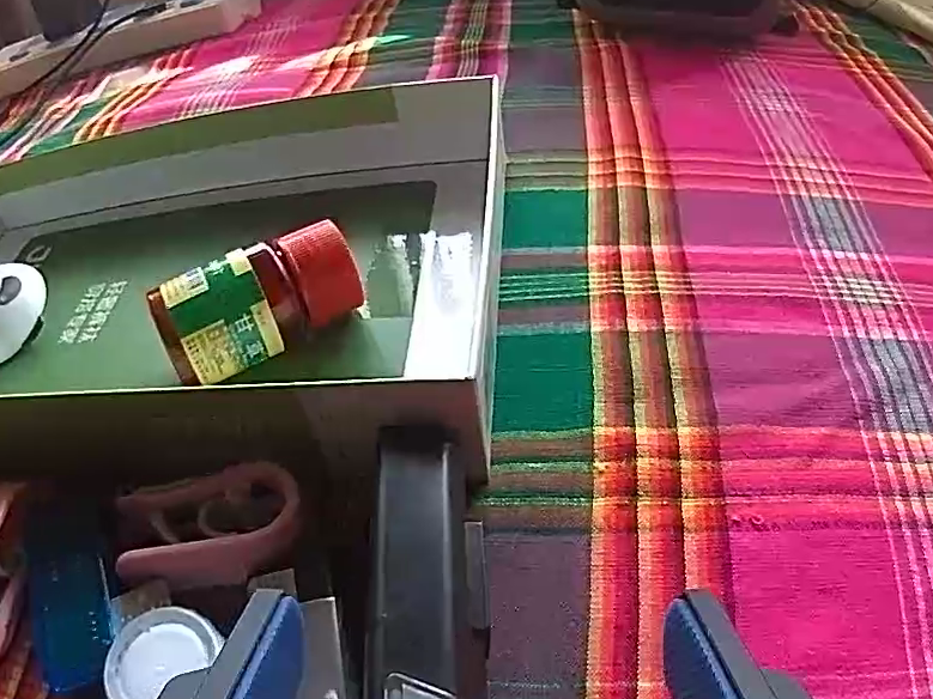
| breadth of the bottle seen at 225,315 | 1.2 inches |
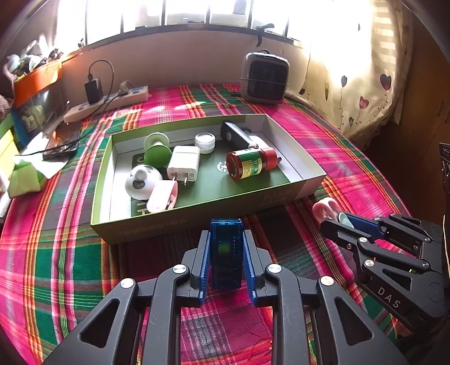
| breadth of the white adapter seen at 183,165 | 1.3 inches |
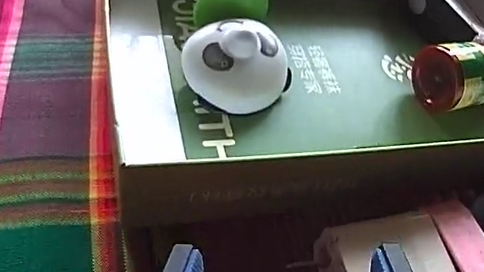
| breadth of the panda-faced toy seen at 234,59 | 1.7 inches |
